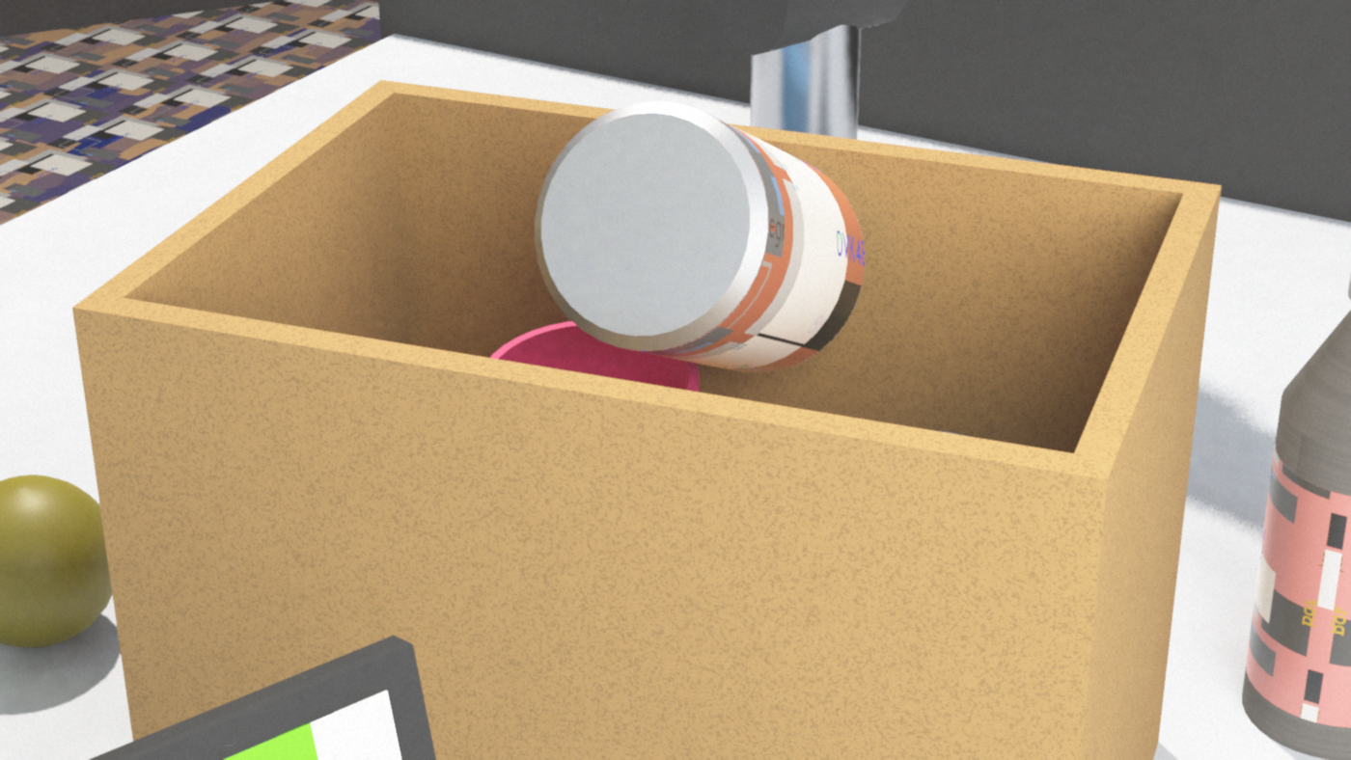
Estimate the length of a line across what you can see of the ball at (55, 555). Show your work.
Actual size ≈ 6.3 cm
Edge pixels: (55, 478), (55, 643)
Apparent size = 643 − 478 = 165 px
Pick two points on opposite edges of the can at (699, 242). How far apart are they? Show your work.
Actual size ≈ 7.2 cm
Edge pixels: (646, 352), (752, 136)
Apparent size = √((752 − 646)² + (352 − 136)²) = 241 px
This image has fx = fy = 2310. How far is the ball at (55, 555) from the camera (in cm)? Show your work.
Distance from the camera = focal length × actual size / apparent size = 2310 × 6.3 / 165 = 88.2 cm
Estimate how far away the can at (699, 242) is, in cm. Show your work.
Distance from the camera = focal length × actual size / apparent size = 2310 × 7.2 / 241 = 69.0 cm
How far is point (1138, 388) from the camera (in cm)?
61.9
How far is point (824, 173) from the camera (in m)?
0.777
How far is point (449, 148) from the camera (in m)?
0.823
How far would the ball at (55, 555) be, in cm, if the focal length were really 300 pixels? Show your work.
Distance from the camera = focal length × actual size / apparent size = 300 × 6.3 / 165 = 11.5 cm
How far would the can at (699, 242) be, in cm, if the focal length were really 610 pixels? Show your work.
Distance from the camera = focal length × actual size / apparent size = 610 × 7.2 / 241 = 18.2 cm
